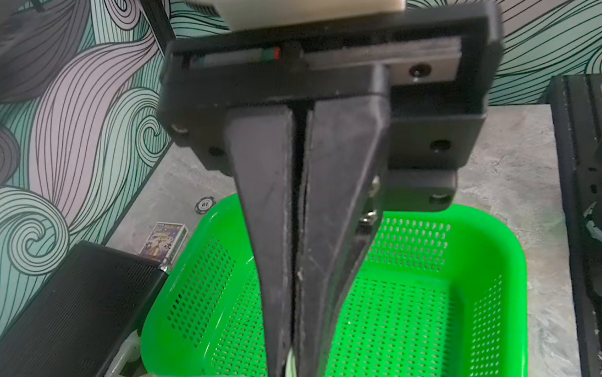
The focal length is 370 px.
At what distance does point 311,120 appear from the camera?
10.6cm

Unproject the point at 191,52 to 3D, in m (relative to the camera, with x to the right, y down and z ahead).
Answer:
(-0.035, -0.040, 0.121)

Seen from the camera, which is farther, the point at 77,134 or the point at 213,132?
the point at 77,134

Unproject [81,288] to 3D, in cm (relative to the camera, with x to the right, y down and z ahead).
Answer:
(-33.1, 13.9, 51.1)

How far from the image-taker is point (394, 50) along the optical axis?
11.0 cm

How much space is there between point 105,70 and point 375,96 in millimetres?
713

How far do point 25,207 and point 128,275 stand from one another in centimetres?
20.5

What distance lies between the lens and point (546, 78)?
692mm

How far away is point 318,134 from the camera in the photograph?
0.342ft

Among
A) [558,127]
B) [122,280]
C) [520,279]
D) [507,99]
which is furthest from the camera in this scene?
[507,99]

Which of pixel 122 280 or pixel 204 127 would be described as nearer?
pixel 204 127

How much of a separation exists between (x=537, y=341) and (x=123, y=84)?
2.484 feet

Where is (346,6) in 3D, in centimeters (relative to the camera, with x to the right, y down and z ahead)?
(1.2, -4.6, 11.2)

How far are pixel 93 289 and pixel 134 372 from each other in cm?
13.9

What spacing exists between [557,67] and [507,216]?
0.301m

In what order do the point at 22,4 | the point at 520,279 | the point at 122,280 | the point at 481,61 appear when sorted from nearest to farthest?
the point at 481,61, the point at 520,279, the point at 22,4, the point at 122,280

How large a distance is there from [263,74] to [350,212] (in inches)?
1.79

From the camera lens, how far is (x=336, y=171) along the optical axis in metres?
0.102

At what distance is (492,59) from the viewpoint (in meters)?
0.111

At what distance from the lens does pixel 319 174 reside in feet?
0.336

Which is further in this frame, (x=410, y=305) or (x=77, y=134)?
(x=77, y=134)

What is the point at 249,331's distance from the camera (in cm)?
46.8

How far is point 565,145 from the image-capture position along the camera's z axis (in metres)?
0.583
